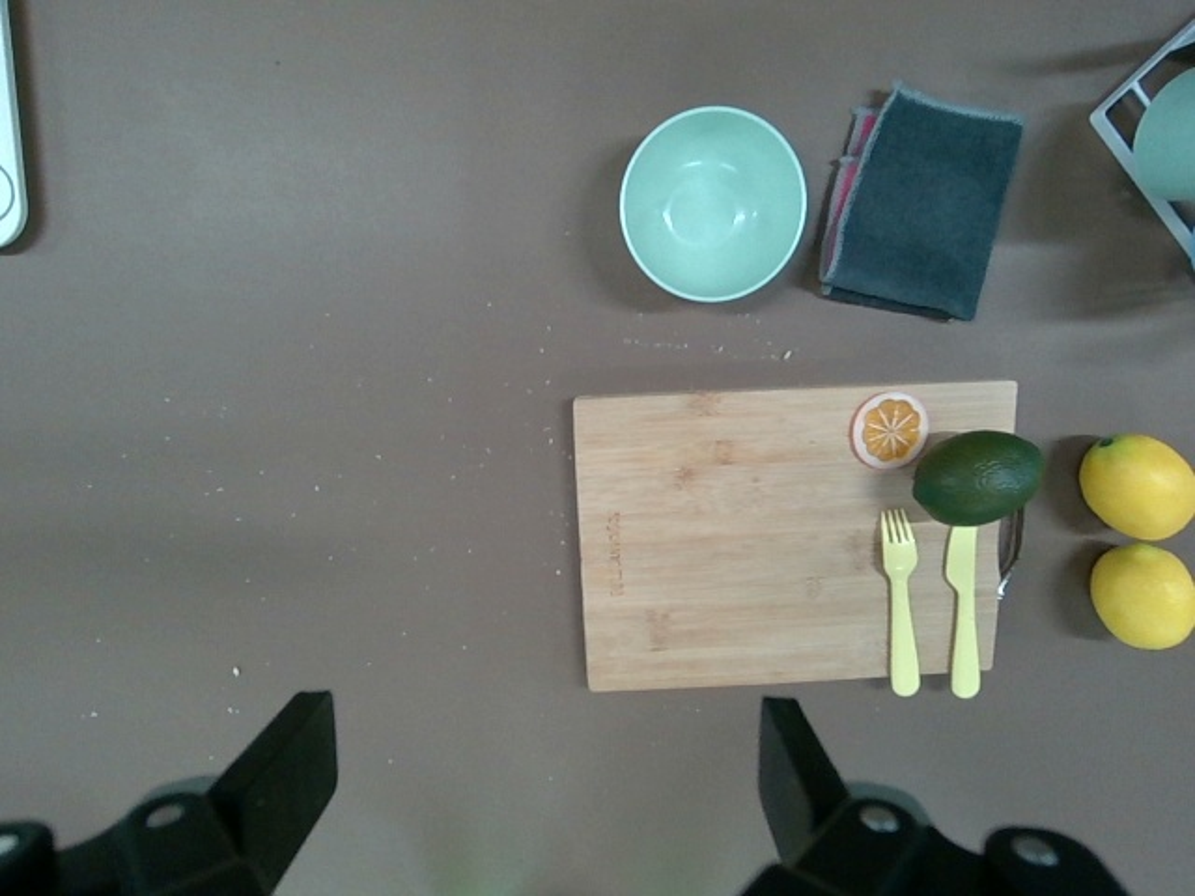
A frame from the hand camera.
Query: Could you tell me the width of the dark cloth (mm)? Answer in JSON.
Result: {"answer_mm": 119}
